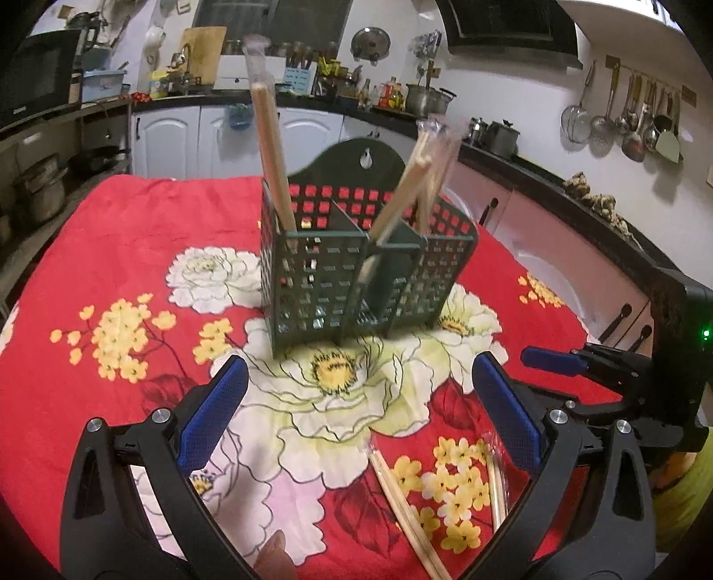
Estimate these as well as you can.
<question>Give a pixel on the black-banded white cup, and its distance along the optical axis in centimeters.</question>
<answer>I can't find the black-banded white cup in this picture.</answer>
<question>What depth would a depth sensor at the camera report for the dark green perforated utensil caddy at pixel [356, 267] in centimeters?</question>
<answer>19.3 centimeters</answer>
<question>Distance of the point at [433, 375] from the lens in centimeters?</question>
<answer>22.4 centimeters</answer>
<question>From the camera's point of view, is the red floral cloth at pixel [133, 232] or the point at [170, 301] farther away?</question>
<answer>the red floral cloth at pixel [133, 232]</answer>
